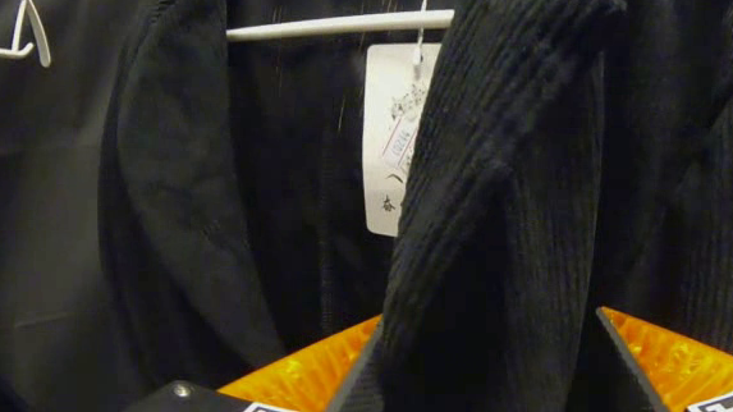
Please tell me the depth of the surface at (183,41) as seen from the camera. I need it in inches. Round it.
Looks like 7 in.
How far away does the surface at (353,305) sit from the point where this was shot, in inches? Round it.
The camera is 9 in from the surface at (353,305).
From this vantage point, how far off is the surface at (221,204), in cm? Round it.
Somewhere near 19 cm.
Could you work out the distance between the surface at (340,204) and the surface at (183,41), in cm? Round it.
Close to 12 cm.
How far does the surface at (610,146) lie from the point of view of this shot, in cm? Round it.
Around 11 cm.
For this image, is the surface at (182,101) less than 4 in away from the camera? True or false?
false
